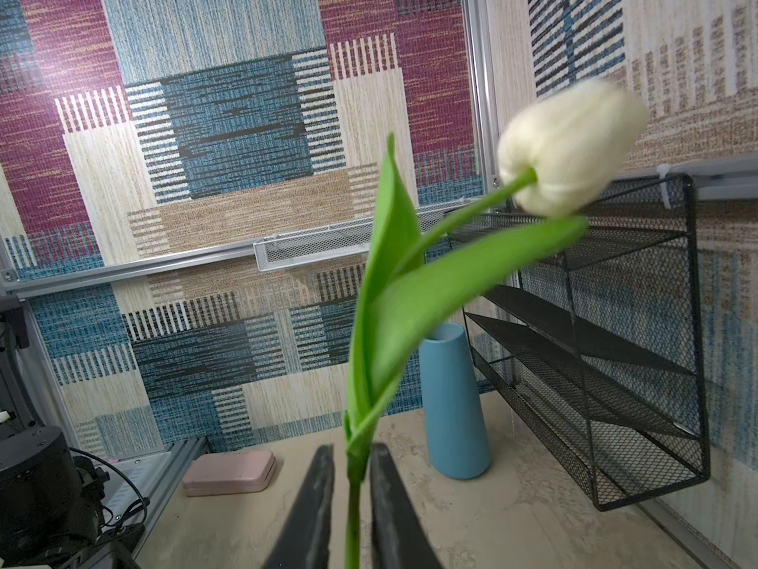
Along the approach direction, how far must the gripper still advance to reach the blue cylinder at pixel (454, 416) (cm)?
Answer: 27.7
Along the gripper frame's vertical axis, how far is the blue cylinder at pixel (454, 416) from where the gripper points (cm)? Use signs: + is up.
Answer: -29.4
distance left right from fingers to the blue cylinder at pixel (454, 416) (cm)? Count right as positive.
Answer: 15.4
